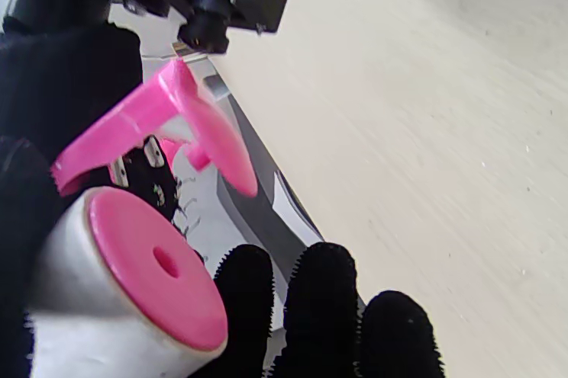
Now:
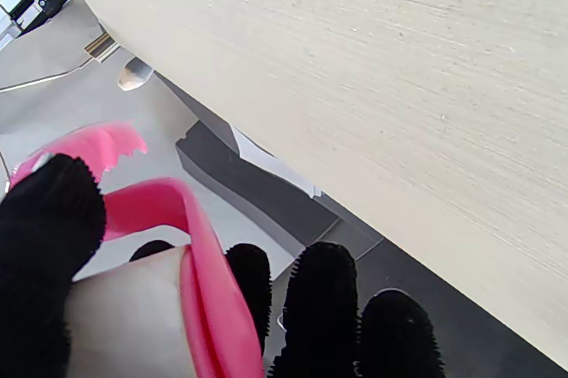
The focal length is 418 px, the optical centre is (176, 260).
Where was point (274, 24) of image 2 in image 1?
[399, 120]
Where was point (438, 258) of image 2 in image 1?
out of view
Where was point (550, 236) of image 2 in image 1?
out of view
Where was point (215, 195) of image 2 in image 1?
[238, 231]
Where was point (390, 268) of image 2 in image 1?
hidden
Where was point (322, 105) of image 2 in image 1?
[401, 206]
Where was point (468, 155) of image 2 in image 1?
[527, 311]
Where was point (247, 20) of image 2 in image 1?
[372, 104]
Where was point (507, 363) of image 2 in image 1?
out of view
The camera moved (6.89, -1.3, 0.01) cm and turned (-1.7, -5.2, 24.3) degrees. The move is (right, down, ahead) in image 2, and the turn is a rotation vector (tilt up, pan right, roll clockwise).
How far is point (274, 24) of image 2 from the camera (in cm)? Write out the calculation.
Match in image 1: (399, 120)
Lens distortion: small
Without the rotation = (399, 120) rotated by (1.7, 5.2, -24.3) degrees = (366, 6)
Disparity in x = 366 - 274 = 92 px
Pixels from centre = 366 - 176 = 190 px
Depth = (focal length * move right - pixels from centre * move ahead) / disparity = (418 * 6.89 - 190 * 0.01) / 92 = (2880.02 - 1.9) / 92 = 2878.12 / 92 = 31.3 cm
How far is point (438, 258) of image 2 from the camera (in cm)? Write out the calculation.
Match in image 1: out of view, so can't triangulate
Depth ≈ 38.2 cm
